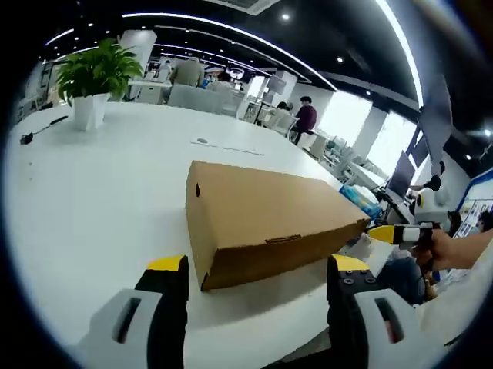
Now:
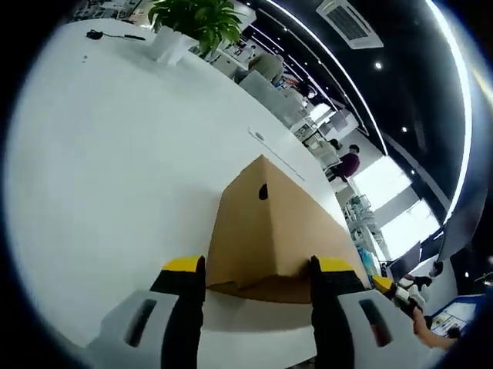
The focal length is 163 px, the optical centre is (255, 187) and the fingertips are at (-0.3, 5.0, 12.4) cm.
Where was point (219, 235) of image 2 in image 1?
[193, 237]
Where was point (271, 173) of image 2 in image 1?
[203, 170]
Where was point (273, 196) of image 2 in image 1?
[206, 190]
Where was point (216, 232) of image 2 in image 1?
[191, 236]
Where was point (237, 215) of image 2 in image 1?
[198, 216]
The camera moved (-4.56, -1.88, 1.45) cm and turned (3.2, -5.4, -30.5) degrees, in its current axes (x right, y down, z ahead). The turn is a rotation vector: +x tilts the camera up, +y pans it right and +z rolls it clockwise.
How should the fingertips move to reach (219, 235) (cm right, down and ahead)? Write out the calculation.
Match in image 1: (193, 237)
Lens distortion: too large to triangulate
Estimated depth ≈ 17.6 cm
Right of the camera ≈ -4.1 cm
Down from the camera ≈ 5.4 cm
From the fingertips = (right, down, depth) − fingertips = (-4.1, 5.4, 17.6) − (-0.3, 5.0, 12.4) = (-3.8, 0.4, 5.2) cm
Between the fingers? no
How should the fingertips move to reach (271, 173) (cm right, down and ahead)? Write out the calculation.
Match in image 1: (203, 170)
Lens distortion: small
With the camera's turn undone = (203, 170) rotated by (-3.2, 5.4, 30.5) degrees = (232, 160)
Shift in x = 232 − 271 = -39 px
Pixels from centre = 232 − 255 = -23 px
Depth = (focal length × move right − pixels from centre × move ahead) / shift = (163 × (-4.56) − (-23) × 1.45) / (-39) = (-743.28 − (-33.35)) / (-39) = -709.93 / (-39) = 18.2 cm
Right of the camera = (x − centre x) × depth / focal length = (271 − 255) × 18.2 / 163 = 1.8 cm
Down from the camera = (y − centre y) × depth / focal length = (173 − 187) × 18.2 / 163 = -1.6 cm
From the fingertips = (right, down, depth) − fingertips = (1.8, -1.6, 18.2) − (-0.3, 5.0, 12.4) = (2.1, -6.6, 5.8) cm
Between the fingers? no
